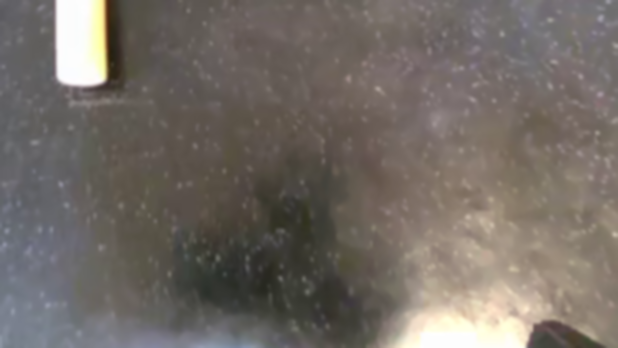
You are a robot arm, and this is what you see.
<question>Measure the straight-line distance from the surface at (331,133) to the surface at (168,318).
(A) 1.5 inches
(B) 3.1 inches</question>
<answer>B</answer>
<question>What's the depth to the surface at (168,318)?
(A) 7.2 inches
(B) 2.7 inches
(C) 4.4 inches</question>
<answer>A</answer>
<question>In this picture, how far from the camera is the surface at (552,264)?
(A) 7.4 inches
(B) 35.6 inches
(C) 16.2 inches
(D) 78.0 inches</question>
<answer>A</answer>
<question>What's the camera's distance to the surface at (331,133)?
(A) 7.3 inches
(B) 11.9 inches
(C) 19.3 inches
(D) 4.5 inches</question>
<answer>A</answer>
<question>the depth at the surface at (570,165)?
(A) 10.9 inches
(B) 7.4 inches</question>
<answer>B</answer>
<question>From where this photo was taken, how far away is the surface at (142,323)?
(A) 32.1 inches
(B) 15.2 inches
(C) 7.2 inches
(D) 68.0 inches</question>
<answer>C</answer>
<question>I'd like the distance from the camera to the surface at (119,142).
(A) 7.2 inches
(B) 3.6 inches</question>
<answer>A</answer>
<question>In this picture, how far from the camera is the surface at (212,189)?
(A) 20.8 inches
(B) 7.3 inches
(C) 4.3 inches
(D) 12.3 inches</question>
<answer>B</answer>
